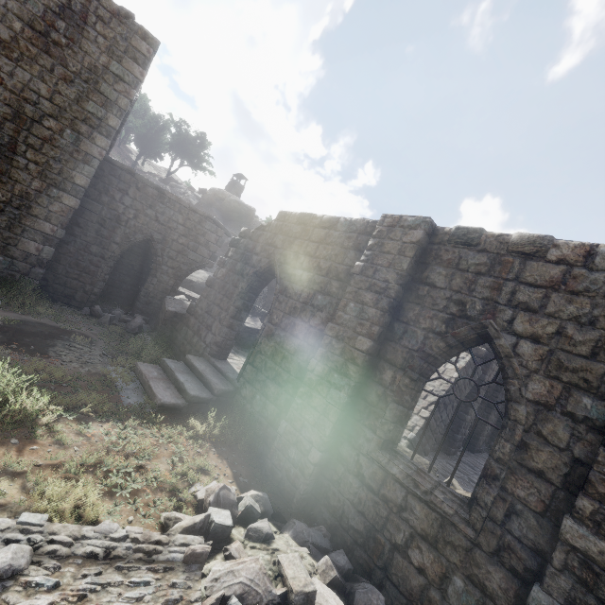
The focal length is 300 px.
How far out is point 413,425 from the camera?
411 inches

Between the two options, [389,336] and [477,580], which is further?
[389,336]

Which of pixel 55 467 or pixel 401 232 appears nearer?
pixel 55 467

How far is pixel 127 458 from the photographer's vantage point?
5766 mm

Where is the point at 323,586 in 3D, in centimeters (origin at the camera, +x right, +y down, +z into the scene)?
(30, 397, 423)

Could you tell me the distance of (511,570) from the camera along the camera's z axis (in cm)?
434

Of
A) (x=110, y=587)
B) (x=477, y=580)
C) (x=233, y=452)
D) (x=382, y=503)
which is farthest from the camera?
(x=233, y=452)

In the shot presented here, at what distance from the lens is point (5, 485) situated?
3.97m

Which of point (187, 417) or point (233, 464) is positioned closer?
point (233, 464)

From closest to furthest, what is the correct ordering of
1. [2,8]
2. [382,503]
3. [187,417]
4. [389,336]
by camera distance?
1. [382,503]
2. [389,336]
3. [187,417]
4. [2,8]

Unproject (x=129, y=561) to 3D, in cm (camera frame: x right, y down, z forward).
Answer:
(-189, 283, 330)

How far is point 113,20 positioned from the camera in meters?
10.6

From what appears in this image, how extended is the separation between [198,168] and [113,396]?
65415 millimetres

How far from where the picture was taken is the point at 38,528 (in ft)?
10.3

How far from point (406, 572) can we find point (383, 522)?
740 millimetres

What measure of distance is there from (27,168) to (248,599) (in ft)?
44.6

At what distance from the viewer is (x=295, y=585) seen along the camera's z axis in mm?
3867

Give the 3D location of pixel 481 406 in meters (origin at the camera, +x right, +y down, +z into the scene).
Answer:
(9.93, 5.74, 16.77)

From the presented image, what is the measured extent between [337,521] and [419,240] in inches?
241

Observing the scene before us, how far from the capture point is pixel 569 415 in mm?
4488

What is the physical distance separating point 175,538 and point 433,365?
5.15 metres

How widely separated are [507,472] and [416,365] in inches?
85.5

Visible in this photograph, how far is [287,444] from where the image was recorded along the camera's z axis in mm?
7102
